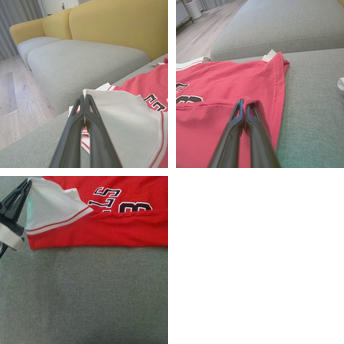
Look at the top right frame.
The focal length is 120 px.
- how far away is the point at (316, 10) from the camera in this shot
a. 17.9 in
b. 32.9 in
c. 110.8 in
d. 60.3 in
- a
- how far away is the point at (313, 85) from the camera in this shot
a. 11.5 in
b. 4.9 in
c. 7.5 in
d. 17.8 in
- c
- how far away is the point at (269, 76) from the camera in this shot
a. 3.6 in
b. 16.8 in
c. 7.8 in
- c
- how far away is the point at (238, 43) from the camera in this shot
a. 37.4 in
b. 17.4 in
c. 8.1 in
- b
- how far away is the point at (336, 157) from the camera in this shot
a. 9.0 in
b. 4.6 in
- b
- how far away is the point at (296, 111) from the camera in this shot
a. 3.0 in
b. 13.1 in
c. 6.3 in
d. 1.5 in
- c
